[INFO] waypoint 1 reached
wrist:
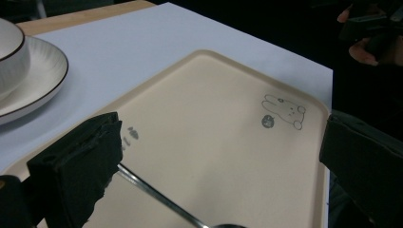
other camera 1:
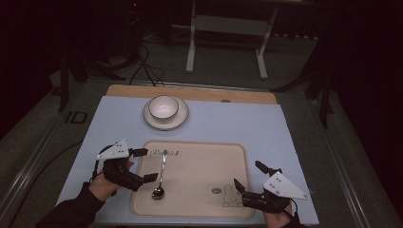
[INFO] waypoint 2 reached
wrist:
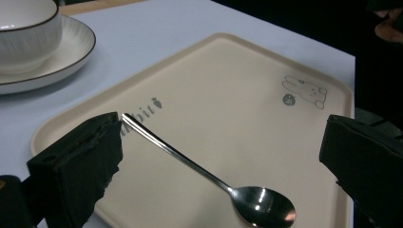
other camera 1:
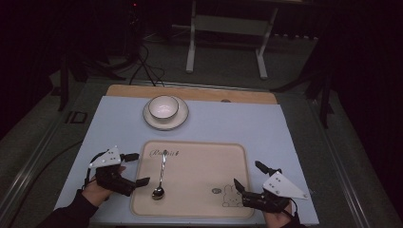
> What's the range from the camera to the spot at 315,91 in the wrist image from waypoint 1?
The camera is separated from the spot at 315,91 in the wrist image from waypoint 1 by 0.418 m.
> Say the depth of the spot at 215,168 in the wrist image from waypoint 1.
The depth of the spot at 215,168 in the wrist image from waypoint 1 is 0.231 m.
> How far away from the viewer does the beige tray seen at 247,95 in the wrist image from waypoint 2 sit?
The beige tray seen at 247,95 in the wrist image from waypoint 2 appears at a camera distance of 0.296 m.
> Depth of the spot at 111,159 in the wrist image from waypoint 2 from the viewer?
The scene depth at the spot at 111,159 in the wrist image from waypoint 2 is 0.080 m.
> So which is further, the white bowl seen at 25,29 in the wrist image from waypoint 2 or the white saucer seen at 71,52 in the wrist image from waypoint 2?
Checking the white bowl seen at 25,29 in the wrist image from waypoint 2 against the white saucer seen at 71,52 in the wrist image from waypoint 2, the farther from the camera turns out to be the white saucer.
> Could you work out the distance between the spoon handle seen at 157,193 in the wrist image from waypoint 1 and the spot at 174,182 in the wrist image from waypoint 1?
The actual distance between the spoon handle seen at 157,193 in the wrist image from waypoint 1 and the spot at 174,182 in the wrist image from waypoint 1 is close to 0.020 m.
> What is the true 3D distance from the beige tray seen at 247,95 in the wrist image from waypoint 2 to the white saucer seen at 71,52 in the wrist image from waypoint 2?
The beige tray seen at 247,95 in the wrist image from waypoint 2 and the white saucer seen at 71,52 in the wrist image from waypoint 2 sit about 0.249 m from each other.
